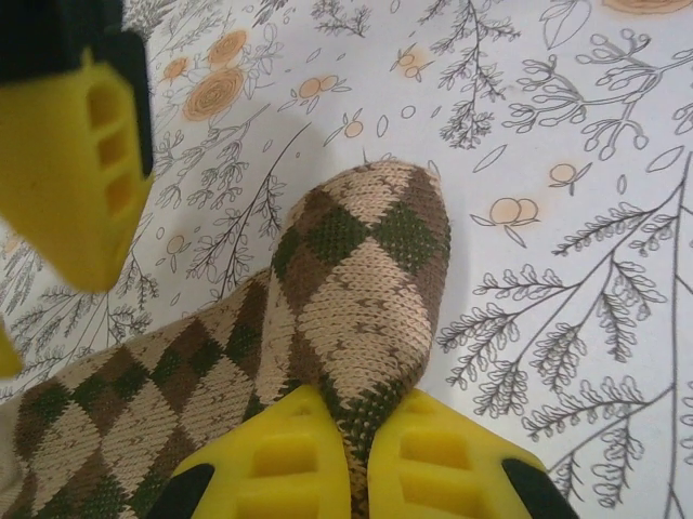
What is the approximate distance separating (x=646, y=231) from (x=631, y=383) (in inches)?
1.59

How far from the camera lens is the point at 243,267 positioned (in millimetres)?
158

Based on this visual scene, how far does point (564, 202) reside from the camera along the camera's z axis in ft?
0.398

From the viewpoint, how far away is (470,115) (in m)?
0.151

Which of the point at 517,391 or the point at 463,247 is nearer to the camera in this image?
the point at 517,391

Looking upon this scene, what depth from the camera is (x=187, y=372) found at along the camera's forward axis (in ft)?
0.437

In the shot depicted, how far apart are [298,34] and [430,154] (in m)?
0.125

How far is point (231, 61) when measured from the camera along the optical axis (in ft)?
0.781

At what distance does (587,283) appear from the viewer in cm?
10.9

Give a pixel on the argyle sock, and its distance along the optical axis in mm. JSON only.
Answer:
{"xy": [357, 269], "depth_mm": 86}

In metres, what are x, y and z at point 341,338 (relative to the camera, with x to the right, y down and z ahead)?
(-0.002, 0.015, 0.083)

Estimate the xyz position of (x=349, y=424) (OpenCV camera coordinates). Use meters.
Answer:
(0.000, 0.030, 0.076)

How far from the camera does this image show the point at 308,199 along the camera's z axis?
10.1 cm

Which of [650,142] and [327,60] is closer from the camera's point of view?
[650,142]

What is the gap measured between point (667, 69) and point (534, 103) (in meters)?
0.038

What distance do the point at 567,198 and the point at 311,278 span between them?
3.19 inches

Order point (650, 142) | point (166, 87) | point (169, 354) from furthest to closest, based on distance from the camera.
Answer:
point (166, 87) → point (169, 354) → point (650, 142)

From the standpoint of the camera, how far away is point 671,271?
0.335 ft
